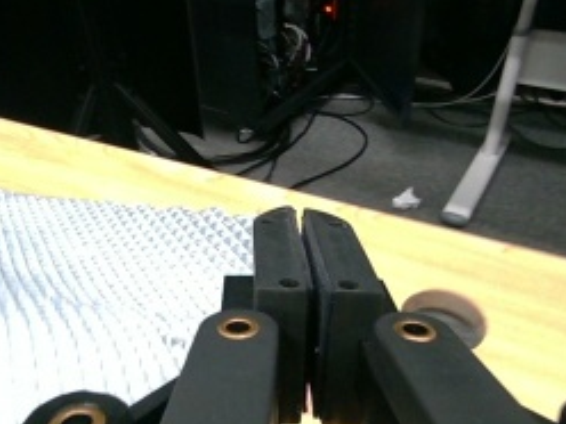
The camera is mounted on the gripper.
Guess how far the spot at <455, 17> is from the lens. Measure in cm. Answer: The camera is 175.4 centimeters from the spot at <455, 17>.
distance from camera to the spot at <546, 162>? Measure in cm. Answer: 153.6 centimeters.
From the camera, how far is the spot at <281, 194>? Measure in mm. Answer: Its depth is about 412 millimeters.
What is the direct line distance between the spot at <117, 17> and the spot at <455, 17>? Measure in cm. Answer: approx 111.8 centimeters
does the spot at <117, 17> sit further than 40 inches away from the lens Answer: Yep
